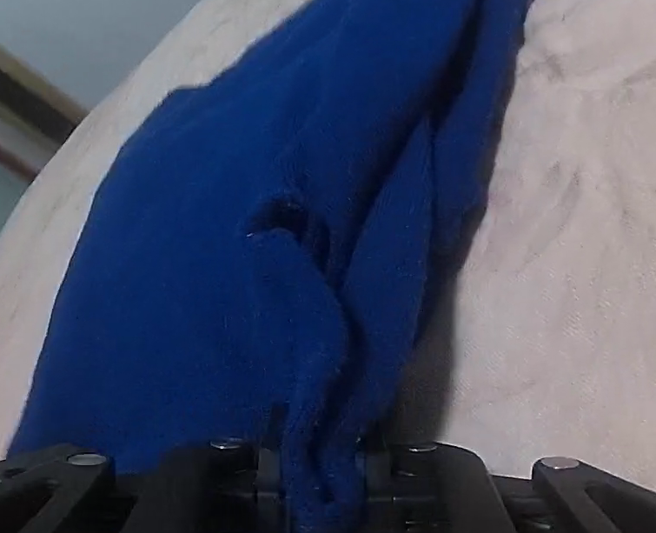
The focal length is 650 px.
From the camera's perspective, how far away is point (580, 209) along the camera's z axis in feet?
0.486

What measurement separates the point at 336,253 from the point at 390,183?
0.026 meters

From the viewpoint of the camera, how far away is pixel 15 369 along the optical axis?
450 millimetres

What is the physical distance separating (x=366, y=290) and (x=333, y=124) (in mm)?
52

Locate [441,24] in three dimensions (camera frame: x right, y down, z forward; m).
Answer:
(0.037, -0.077, 0.195)

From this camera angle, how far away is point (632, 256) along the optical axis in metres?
0.130

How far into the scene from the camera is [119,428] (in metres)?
0.201

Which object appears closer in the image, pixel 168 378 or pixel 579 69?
pixel 579 69

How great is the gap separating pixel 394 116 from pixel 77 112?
4.566ft

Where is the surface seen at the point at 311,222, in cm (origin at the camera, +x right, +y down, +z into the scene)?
(-0.4, -1.2, 17.2)

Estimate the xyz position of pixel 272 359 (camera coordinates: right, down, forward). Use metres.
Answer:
(-0.014, 0.024, 0.165)

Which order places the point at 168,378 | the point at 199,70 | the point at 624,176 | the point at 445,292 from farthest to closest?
the point at 199,70 > the point at 168,378 > the point at 445,292 > the point at 624,176

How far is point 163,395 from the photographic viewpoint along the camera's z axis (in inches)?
7.77

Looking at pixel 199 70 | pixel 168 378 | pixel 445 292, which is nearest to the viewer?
pixel 445 292

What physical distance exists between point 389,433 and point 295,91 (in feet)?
0.425

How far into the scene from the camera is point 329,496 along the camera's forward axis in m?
0.108

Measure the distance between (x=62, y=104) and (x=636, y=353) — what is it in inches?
57.92

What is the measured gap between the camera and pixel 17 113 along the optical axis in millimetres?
1328

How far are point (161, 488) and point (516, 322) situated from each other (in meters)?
0.094

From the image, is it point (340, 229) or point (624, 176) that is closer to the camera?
point (624, 176)

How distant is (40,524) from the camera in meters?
0.067

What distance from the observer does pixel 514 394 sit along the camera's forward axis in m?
0.135

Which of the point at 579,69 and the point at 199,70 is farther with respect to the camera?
the point at 199,70
